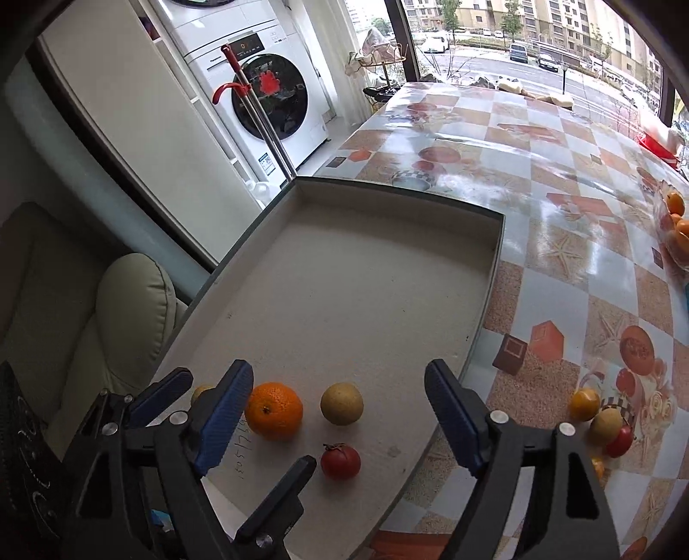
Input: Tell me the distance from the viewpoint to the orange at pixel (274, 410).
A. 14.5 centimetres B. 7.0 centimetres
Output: A
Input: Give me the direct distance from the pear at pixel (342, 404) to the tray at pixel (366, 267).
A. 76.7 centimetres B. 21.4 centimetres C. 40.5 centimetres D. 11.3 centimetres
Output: D
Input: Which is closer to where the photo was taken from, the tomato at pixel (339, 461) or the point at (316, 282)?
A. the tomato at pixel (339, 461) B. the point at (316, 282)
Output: A
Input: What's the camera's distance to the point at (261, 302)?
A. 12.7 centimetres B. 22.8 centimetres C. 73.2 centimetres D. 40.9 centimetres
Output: B
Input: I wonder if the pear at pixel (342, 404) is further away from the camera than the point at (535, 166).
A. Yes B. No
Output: B
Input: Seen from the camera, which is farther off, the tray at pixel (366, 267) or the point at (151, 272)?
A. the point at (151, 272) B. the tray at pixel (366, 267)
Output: A
